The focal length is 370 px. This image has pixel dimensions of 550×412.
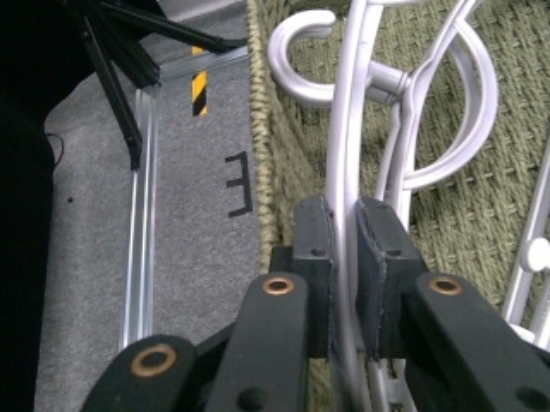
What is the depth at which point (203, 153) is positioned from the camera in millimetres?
1100

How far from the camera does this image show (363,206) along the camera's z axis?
0.307ft

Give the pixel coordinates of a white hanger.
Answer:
(348, 145)

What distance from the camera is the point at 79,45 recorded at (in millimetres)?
1084

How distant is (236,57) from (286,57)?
43.02 inches

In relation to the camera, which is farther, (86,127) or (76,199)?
(86,127)

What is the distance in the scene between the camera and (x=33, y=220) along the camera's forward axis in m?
1.010

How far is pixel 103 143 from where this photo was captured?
3.957 ft

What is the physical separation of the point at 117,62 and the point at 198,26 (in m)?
0.328

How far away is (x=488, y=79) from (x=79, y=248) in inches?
43.33

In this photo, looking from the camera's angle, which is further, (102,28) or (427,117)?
(102,28)

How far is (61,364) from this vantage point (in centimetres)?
93.3

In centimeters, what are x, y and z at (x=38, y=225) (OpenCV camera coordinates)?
(-61.7, 5.2, 102.4)

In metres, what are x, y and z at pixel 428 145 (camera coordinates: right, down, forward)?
(0.105, -0.042, 0.246)

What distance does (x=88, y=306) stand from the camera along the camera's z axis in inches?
38.65

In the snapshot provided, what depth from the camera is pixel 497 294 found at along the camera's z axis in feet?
0.652

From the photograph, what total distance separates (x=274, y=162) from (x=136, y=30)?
4.026 ft

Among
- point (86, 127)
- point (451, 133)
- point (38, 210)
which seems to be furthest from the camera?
point (86, 127)
